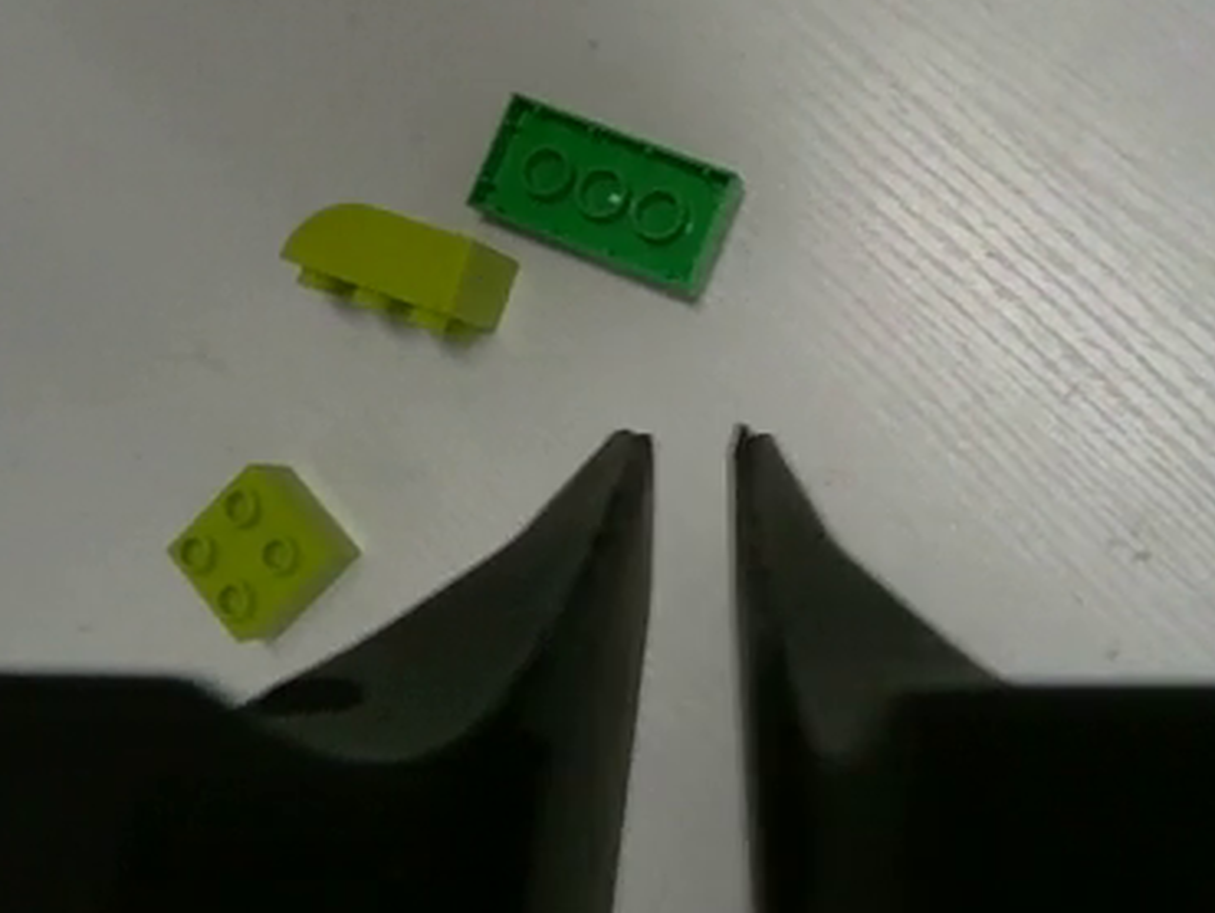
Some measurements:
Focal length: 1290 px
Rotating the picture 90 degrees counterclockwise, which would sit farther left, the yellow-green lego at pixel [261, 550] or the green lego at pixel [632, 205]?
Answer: The green lego
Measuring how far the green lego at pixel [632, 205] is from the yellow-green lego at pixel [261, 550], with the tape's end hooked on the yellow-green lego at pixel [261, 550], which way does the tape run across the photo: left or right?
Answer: Right
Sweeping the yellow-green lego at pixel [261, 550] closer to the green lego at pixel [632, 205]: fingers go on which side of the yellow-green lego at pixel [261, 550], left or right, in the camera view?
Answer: Left
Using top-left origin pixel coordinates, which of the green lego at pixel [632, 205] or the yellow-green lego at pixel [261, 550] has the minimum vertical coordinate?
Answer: The green lego
